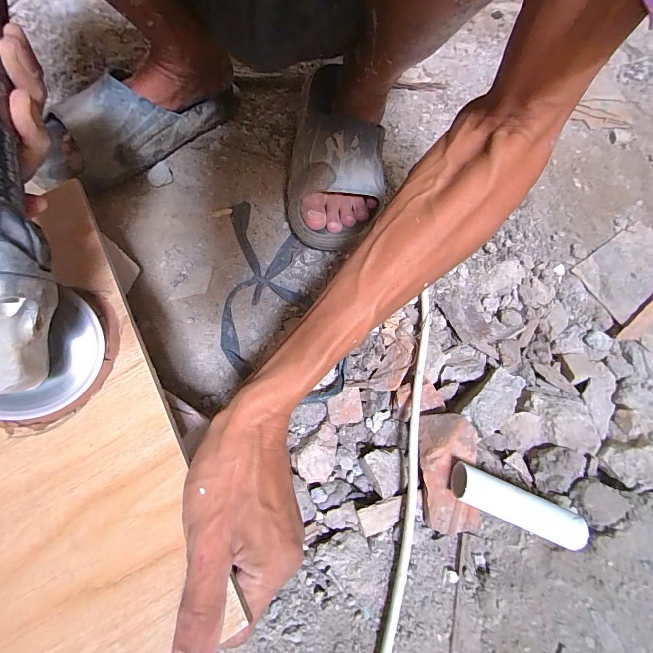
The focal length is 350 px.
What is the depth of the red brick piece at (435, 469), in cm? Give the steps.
Endpoints: (447, 413), (452, 536)
Real size ≈ 12.1 cm
Apparent size = √((452 - 447)² + (536 - 413)²) = 123 px
Distance = focal length × real size / apparent size = 350 × 12.1 / 123 = 34.4 cm
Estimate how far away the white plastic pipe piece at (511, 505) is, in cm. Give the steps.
Endpoints: (450, 476), (588, 540)
Real size ≈ 13.8 cm
Apparent size = √((588 - 450)² + (540 - 476)²) = 152 px
Distance = focal length × real size / apparent size = 350 × 13.8 / 152 = 31.8 cm
